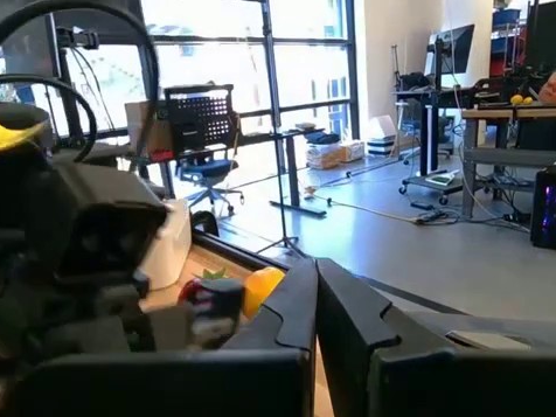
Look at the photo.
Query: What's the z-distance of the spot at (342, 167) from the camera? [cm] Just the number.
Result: 506.4
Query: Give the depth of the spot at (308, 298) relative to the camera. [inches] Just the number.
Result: 3.0
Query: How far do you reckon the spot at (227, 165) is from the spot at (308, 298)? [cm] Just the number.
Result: 396.3
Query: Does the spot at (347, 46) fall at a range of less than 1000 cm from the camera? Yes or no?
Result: Yes.
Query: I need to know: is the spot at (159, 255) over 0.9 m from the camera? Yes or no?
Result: No.
